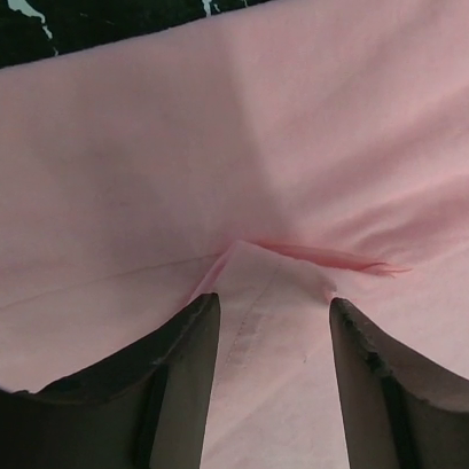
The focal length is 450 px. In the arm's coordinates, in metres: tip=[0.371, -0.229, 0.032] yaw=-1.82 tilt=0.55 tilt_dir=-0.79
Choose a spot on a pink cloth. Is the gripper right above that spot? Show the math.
Pink cloth: pixel (282, 155)
Going straight down, the gripper lands at: (263, 291)
Offset right in the picture ≈ 0.005 m
Offset up in the picture ≈ 0.048 m
Picture right, in the arm's axes = (cos(yaw), sin(yaw)) = (cos(-1.82), sin(-1.82)) = (-0.247, -0.969)
Picture up, in the arm's axes = (-sin(yaw), cos(yaw)) = (0.969, -0.247)
Move = offset right · picture right + offset up · picture up = 0.005 · (-0.247, -0.969) + 0.048 · (0.969, -0.247) = (0.045, -0.017) m
New position = tip + move = (0.371, -0.229) + (0.045, -0.017) = (0.416, -0.246) m
Length of the move = √(0.045² + (-0.017)²) = 0.048 m
Lined up (within 0.02 m)? 0.048 ≥ 0.02, so no
